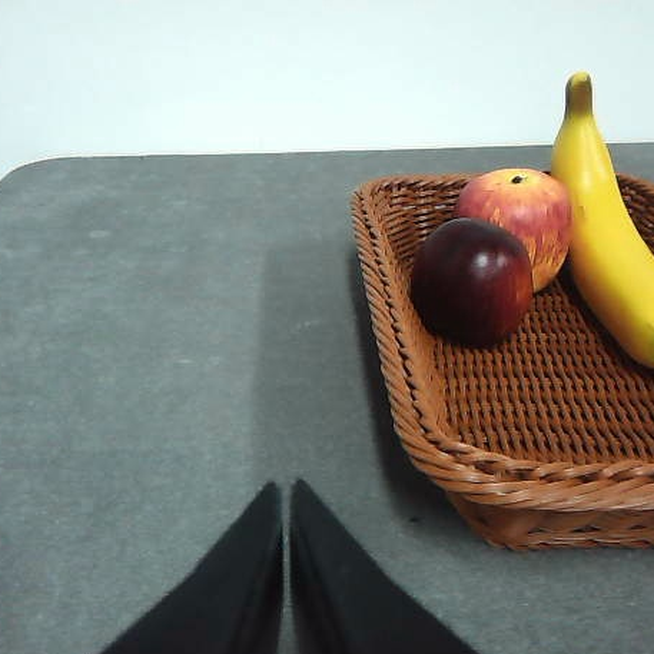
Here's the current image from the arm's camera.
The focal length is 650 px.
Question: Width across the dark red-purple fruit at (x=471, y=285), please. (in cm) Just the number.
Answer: 6.4

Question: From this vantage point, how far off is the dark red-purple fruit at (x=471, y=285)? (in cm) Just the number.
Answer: 32.4

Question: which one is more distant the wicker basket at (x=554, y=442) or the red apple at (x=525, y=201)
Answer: red apple

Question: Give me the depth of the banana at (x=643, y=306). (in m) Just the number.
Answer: 0.317

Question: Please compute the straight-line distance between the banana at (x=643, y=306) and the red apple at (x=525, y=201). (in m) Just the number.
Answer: 0.085

